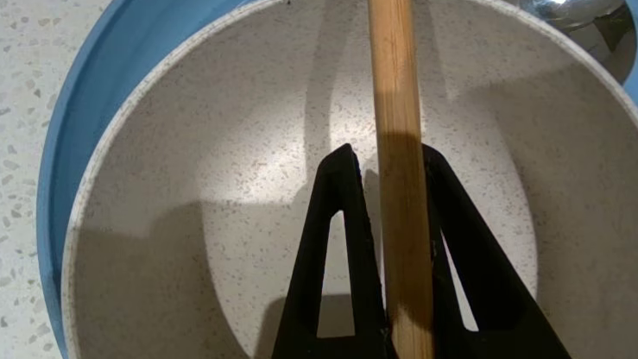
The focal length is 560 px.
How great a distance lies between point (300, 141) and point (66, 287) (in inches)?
2.92

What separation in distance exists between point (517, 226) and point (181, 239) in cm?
8.9

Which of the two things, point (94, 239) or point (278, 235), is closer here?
point (94, 239)

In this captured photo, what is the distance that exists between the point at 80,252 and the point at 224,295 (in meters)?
0.050

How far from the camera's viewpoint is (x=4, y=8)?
201mm

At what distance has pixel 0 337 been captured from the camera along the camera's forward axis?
0.528ft

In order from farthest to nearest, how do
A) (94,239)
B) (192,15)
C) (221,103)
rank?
(192,15) → (221,103) → (94,239)

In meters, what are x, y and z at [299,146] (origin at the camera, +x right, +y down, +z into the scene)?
(-0.006, -0.009, 0.159)

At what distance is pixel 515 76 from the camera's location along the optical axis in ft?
0.419

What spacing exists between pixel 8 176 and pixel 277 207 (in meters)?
0.089

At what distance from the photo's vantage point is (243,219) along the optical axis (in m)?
0.156

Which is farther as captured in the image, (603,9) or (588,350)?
(603,9)

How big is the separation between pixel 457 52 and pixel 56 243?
11.0 centimetres

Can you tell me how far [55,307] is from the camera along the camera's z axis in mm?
133

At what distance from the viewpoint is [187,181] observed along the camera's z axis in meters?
0.143

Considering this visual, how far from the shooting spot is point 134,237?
12.6 centimetres

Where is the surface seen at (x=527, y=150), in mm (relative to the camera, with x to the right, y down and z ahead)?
(54, -8, 142)

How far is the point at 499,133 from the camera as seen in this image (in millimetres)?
146

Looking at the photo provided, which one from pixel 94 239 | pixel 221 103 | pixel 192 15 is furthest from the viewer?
pixel 192 15

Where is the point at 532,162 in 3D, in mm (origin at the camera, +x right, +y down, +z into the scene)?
(55, -4, 142)

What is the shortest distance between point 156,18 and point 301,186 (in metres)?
0.067

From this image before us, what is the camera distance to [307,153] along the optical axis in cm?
16.0

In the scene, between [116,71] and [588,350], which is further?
[116,71]
